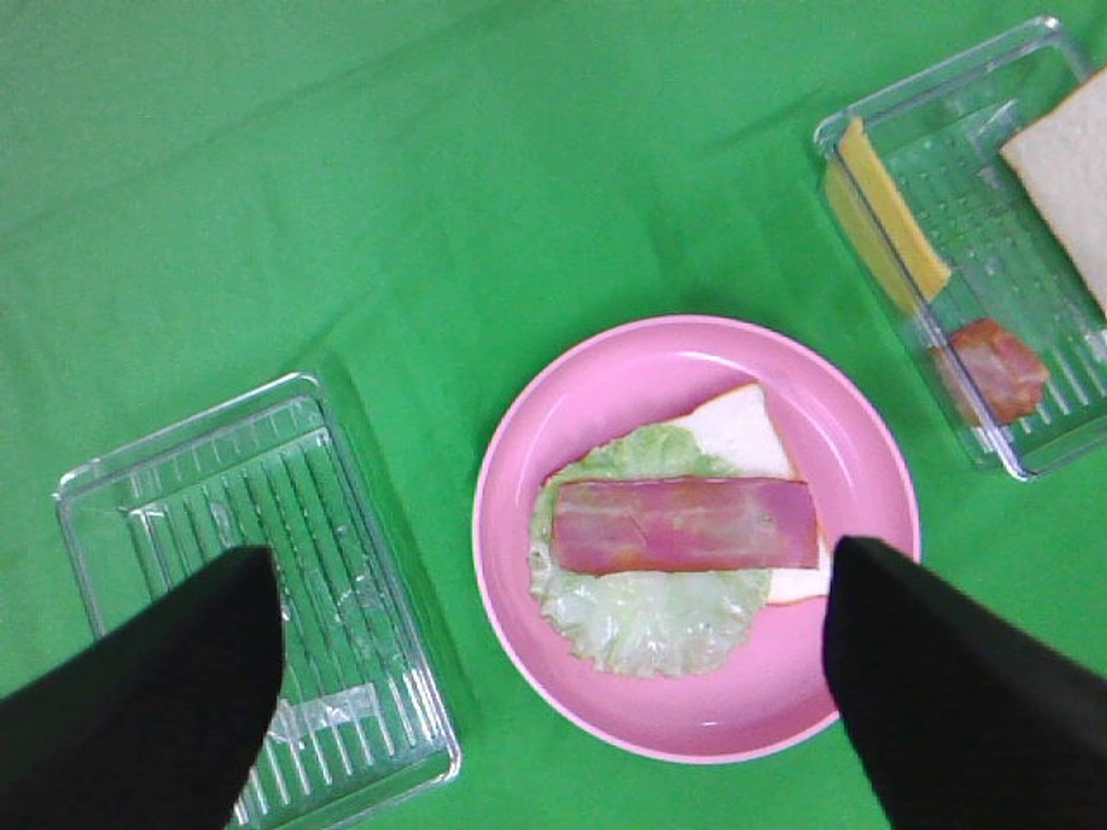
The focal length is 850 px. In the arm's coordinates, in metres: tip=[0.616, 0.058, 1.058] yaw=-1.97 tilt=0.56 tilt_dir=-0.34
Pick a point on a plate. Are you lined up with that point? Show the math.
Plate: at (640, 372)
Spot straight below the gripper: (555, 563)
Gap right in the image ≈ 0.043 m
Gap up in the image ≈ 0.097 m
Image right, in the arm's axes = (cos(yaw), sin(yaw)) = (cos(-1.97), sin(-1.97)) = (-0.389, -0.921)
Image up, in the arm's axes = (-sin(yaw), cos(yaw)) = (0.921, -0.389)
Move = gap right × image right + gap up × image up = 0.043 × (-0.389, -0.921) + 0.097 × (0.921, -0.389) = (0.073, -0.077) m
Target = tip + move = (0.616, 0.058) + (0.073, -0.077) = (0.689, -0.019) m
Length of the move = √(0.073² + (-0.077)²) = 0.106 m
Lined up (within 0.02 m)? 0.106 ≥ 0.02, so no
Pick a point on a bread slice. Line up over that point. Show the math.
Bread slice: at (1059, 156)
Spot straight below the gripper: (555, 563)
Gap right in the image ≈ 0.250 m
Gap up in the image ≈ 0.205 m
Image right, in the arm's axes = (cos(yaw), sin(yaw)) = (cos(-1.97), sin(-1.97)) = (-0.389, -0.921)
Image up, in the arm's axes = (-sin(yaw), cos(yaw)) = (0.921, -0.389)
Move = gap right × image right + gap up × image up = 0.250 × (-0.389, -0.921) + 0.205 × (0.921, -0.389) = (0.092, -0.310) m
Target = tip + move = (0.616, 0.058) + (0.092, -0.310) = (0.708, -0.252) m
Length of the move = √(0.092² + (-0.310)²) = 0.323 m
Lined up to begin with (within 0.02 m)? 0.323 ≥ 0.02, so no
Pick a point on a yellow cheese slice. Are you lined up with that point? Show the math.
Yellow cheese slice: at (870, 177)
Spot straight below the gripper: (555, 563)
Gap right in the image ≈ 0.143 m
Gap up in the image ≈ 0.180 m
Image right, in the arm's axes = (cos(yaw), sin(yaw)) = (cos(-1.97), sin(-1.97)) = (-0.389, -0.921)
Image up, in the arm's axes = (-sin(yaw), cos(yaw)) = (0.921, -0.389)
Move = gap right × image right + gap up × image up = 0.143 × (-0.389, -0.921) + 0.180 × (0.921, -0.389) = (0.110, -0.202) m
Target = tip + move = (0.616, 0.058) + (0.110, -0.202) = (0.726, -0.144) m
Length of the move = √(0.110² + (-0.202)²) = 0.230 m
Lined up (within 0.02 m)? 0.230 ≥ 0.02, so no
